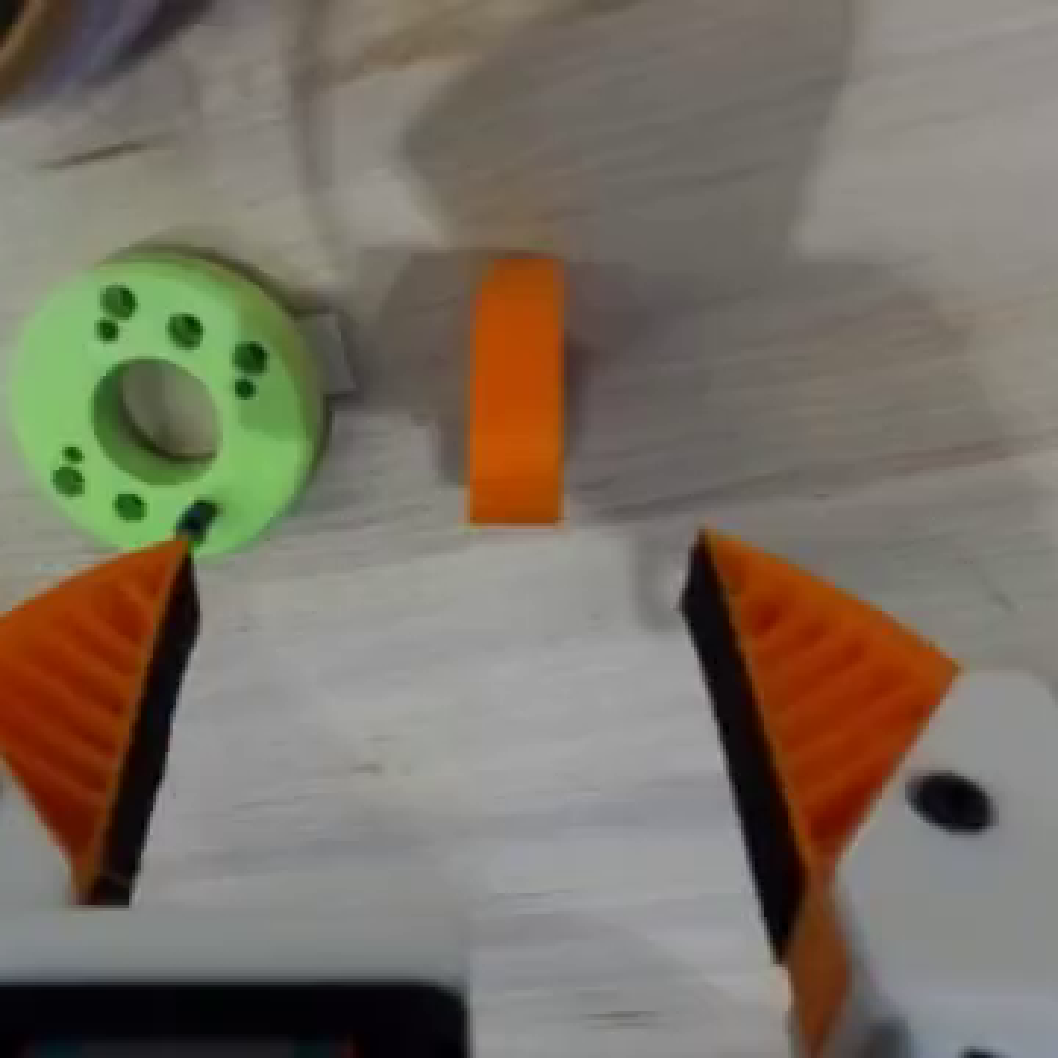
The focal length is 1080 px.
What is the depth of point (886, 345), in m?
0.29
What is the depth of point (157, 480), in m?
0.31
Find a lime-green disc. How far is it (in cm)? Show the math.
Location: (160, 307)
Endpoints: (9, 390), (323, 413)
Span in the image = sqrt((323 - 9)**2 + (413 - 390)**2) = 315 px
Physical span ~ 9.0 cm
Distance = focal length * physical span / span in the image = 1080 * 9.0 / 315 = 30.9 cm
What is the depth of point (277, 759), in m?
0.37
